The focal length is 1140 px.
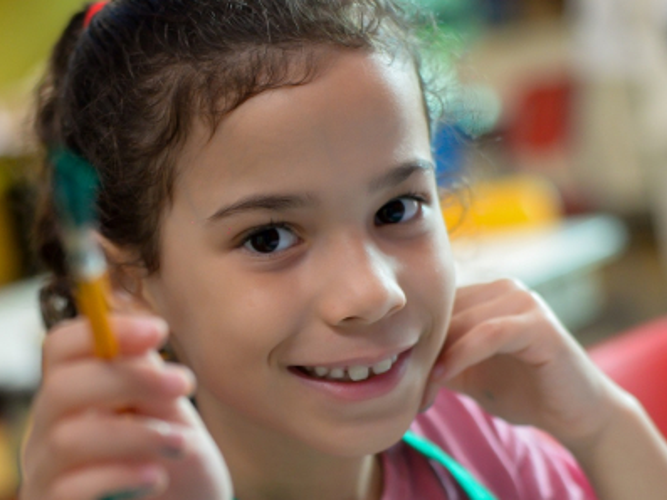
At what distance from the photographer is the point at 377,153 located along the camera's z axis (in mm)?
522

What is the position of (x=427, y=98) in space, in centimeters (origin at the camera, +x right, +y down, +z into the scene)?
(5, -8, 60)

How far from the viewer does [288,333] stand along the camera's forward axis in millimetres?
523

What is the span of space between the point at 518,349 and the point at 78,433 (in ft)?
0.92

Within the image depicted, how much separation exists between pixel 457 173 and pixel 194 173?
0.20m

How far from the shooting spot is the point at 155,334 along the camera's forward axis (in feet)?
1.33

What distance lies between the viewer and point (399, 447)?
2.18 ft

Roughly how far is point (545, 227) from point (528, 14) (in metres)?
2.63

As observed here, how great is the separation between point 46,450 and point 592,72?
448 cm

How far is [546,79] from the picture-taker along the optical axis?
5.12 meters

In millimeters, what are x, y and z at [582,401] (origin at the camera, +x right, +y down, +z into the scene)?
(134, 82, 637)

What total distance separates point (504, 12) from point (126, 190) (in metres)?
5.15

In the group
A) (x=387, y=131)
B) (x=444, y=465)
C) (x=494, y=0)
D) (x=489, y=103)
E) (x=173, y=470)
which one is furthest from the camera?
(x=494, y=0)

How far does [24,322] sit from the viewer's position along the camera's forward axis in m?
2.64

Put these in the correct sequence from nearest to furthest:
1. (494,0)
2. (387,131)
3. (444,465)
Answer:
(387,131), (444,465), (494,0)

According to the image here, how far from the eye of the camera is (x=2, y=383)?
2.42 metres

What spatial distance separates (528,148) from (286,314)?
4.47m

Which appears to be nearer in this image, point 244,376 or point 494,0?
point 244,376

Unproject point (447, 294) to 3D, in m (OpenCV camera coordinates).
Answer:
(0.06, 0.02, 0.57)

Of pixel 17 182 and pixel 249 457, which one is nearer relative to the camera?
pixel 249 457

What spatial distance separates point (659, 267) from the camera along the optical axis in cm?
334

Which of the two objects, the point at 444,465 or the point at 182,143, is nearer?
the point at 182,143

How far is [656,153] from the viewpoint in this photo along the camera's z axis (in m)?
3.83
